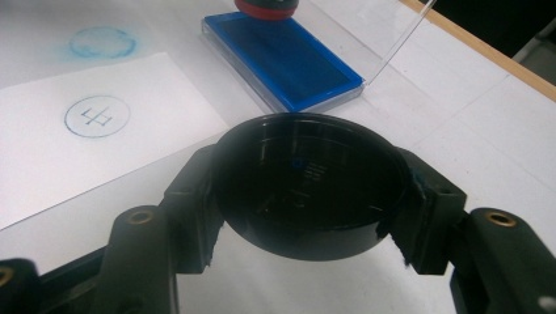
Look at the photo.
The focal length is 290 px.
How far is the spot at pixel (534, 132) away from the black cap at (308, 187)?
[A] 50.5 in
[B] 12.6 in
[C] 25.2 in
[B]
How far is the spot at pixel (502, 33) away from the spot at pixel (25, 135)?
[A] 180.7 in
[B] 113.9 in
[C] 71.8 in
[C]
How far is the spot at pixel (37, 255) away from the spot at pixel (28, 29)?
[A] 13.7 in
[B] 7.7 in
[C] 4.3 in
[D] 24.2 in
[B]
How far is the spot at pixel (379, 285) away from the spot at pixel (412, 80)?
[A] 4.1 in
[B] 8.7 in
[B]
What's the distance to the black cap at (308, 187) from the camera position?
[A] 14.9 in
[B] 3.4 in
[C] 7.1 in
[B]
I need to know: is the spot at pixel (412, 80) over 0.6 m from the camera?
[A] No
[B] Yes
[A]
